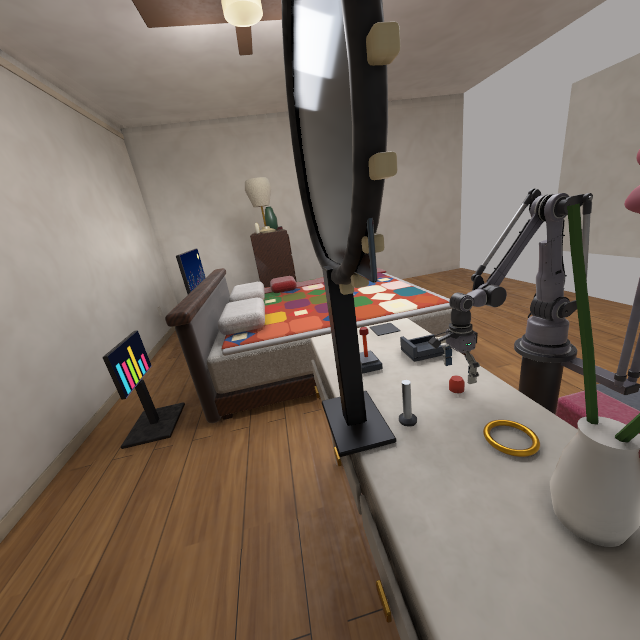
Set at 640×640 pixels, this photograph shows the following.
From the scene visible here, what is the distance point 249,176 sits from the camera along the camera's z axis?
4.666 m

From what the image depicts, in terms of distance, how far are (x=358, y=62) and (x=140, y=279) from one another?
432.6 cm

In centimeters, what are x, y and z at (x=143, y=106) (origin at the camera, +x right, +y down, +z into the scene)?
(-221.1, -267.4, 359.4)

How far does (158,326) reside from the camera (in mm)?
4130

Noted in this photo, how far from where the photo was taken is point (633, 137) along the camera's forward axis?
4564 mm

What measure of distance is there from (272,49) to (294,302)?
2489 mm

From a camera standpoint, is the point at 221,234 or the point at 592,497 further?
the point at 221,234

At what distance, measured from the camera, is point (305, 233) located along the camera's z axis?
5.109 m

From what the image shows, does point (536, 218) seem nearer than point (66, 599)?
Yes

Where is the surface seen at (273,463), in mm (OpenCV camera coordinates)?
(-295, 909, 1818)

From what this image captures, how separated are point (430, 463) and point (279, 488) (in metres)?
1.241

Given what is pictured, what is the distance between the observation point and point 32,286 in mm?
2126

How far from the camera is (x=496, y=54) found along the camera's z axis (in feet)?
11.961

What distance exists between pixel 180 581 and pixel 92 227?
10.753ft

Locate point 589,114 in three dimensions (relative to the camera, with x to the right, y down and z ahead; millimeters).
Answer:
(4771, -3638, 5079)

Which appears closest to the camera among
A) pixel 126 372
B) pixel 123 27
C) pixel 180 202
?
pixel 126 372

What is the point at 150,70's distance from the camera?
285.7cm

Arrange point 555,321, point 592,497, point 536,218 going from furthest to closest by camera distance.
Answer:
point 555,321 > point 536,218 > point 592,497

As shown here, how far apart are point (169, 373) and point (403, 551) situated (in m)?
3.293

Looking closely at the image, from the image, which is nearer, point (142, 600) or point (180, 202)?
point (142, 600)

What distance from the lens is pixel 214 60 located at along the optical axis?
285.4 centimetres

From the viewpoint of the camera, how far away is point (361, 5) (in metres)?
0.300

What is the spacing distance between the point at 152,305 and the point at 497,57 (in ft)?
18.672
